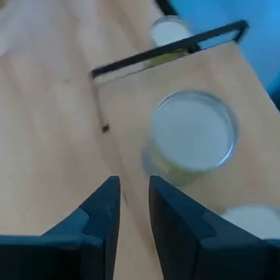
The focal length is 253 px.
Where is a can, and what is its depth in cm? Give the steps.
Position in the image: (193, 133)
Edges: (151, 120), (230, 157)
Span in the image = √((230 − 151)² + (157 − 120)²) = 87 px
Real span ≈ 6.7 cm
Distance from the camera = focal length × real span / span in the image = 253 × 6.7 / 87 = 19.5 cm
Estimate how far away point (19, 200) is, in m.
0.426
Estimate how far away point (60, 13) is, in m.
0.550
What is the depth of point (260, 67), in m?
1.429
